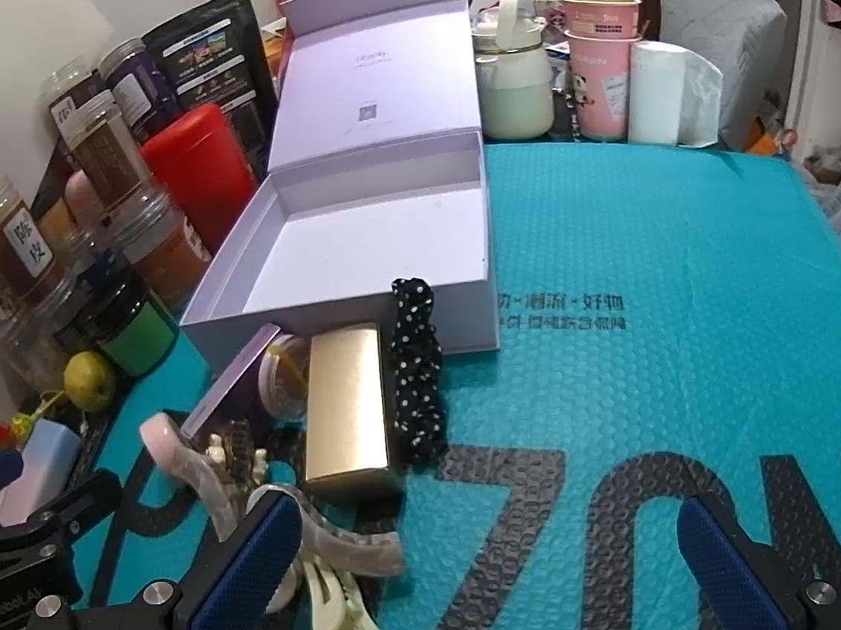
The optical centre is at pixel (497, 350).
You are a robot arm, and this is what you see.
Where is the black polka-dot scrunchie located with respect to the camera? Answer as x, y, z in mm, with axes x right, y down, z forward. (-40, 2, 244)
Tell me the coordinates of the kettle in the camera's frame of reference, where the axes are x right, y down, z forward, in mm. (28, -312, 431)
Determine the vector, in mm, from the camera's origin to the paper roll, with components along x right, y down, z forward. (185, -291, 413)
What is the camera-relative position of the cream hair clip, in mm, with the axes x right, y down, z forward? (-62, 118, 170)
